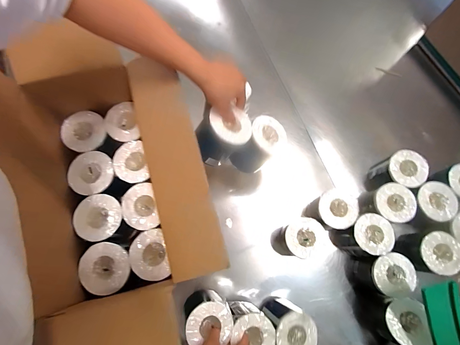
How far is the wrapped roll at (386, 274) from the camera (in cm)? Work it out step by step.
Opposite edges: (349, 280), (416, 271)
Real size: about 16.4 cm
Apparent size = sqrt((416 - 349)^2 + (280 - 271)^2) = 68 px
Focal length: about 260 px
Depth = focal length * real size / apparent size = 260 * 16.4 / 68 = 62.7 cm
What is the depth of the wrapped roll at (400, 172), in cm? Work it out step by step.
Opposite edges: (366, 173), (429, 170)
Real size: about 16.5 cm
Apparent size = sqrt((429 - 366)^2 + (173 - 170)^2) = 63 px
Depth = focal length * real size / apparent size = 260 * 16.5 / 63 = 68.1 cm
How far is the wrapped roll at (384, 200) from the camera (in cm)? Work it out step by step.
Opposite edges: (358, 197), (416, 212)
Real size: about 15.2 cm
Apparent size = sqrt((416 - 358)^2 + (212 - 197)^2) = 60 px
Depth = focal length * real size / apparent size = 260 * 15.2 / 60 = 65.9 cm
